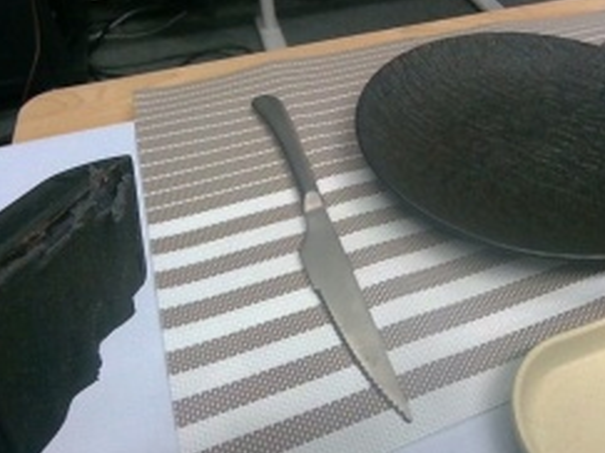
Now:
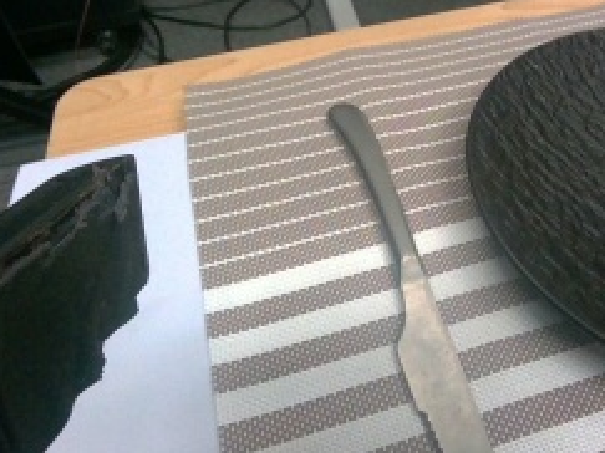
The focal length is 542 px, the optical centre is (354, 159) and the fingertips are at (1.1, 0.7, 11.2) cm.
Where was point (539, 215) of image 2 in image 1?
[410, 159]
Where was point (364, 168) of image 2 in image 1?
[280, 138]
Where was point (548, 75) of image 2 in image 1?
[424, 67]
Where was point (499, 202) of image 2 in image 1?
[381, 152]
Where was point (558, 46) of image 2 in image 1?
[432, 47]
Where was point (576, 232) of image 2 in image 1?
[438, 169]
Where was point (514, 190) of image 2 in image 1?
[392, 143]
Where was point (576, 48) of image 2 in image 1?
[446, 48]
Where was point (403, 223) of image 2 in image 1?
[308, 172]
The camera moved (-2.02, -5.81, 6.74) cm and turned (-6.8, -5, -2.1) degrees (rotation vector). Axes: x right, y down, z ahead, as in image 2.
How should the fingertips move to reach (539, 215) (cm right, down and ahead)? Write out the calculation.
Same point in image 1: (410, 159)
Lens distortion: small
Without the rotation = (410, 159) rotated by (6.8, 5, 2.1) degrees = (460, 97)
Shift in y = 97 - 215 = -118 px
Pixels from centre = 97 - 159 = -62 px
Depth = (focal length × move down - pixels from centre × move ahead) / shift = (542 × (-5.81) - (-62) × 6.74) / (-118) = (-3149.02 - (-417.88)) / (-118) = -2731.14 / (-118) = 23.1 cm
Right of the camera = (x - centre x) × depth / focal length = (539 - 354) × 23.1 / 542 = 7.9 cm
Down from the camera = (y - centre y) × depth / focal length = (215 - 159) × 23.1 / 542 = 2.4 cm
Offset = (right, down, depth) - fingertips = (7.9, 2.4, 23.1) - (1.1, 0.7, 11.2) = (6.8, 1.7, 11.9) cm
Between the fingers? no
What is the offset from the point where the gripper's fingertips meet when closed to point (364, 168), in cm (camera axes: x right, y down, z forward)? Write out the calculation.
Same point in image 1: (280, 138)
Lens distortion: small
Without the rotation = (280, 138) rotated by (6.8, 5, 2.1) degrees = (329, 72)
Shift in y = 72 - 168 = -96 px
Pixels from centre = 72 - 159 = -87 px
Depth = (focal length × move down - pixels from centre × move ahead) / shift = (542 × (-5.81) - (-87) × 6.74) / (-96) = (-3149.02 - (-586.38)) / (-96) = -2562.64 / (-96) = 26.7 cm
Right of the camera = (x - centre x) × depth / focal length = (364 - 354) × 26.7 / 542 = 0.5 cm
Down from the camera = (y - centre y) × depth / focal length = (168 - 159) × 26.7 / 542 = 0.4 cm
Offset = (right, down, depth) - fingertips = (0.5, 0.4, 26.7) - (1.1, 0.7, 11.2) = (-0.6, -0.3, 15.5) cm
Between the fingers? no
